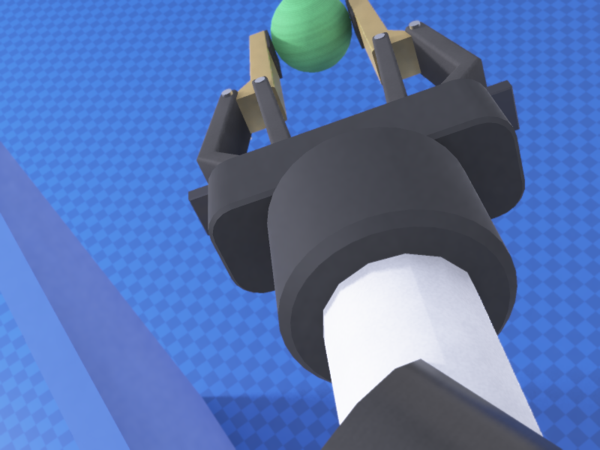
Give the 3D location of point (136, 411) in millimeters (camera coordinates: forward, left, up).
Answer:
(446, 99, -113)

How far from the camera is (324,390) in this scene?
4.488 feet

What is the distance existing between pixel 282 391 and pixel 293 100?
75.2 centimetres

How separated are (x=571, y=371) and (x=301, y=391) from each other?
1.588ft

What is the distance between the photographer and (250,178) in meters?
0.236

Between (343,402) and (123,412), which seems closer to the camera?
(343,402)

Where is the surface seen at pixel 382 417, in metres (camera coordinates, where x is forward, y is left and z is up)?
(0.133, -0.015, -0.035)

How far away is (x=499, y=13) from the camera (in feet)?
6.064

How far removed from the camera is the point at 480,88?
0.238 m

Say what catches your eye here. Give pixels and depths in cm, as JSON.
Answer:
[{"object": "ball", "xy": [311, 33], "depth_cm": 34.1}]

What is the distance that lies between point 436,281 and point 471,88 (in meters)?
0.086

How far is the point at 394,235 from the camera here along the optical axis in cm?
18.0

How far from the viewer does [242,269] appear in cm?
24.3

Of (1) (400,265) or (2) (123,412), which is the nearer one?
(1) (400,265)

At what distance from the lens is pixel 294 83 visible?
184.6 cm

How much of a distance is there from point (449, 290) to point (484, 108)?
74 mm

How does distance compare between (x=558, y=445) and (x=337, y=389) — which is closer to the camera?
(x=337, y=389)

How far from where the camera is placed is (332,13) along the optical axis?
1.127 ft
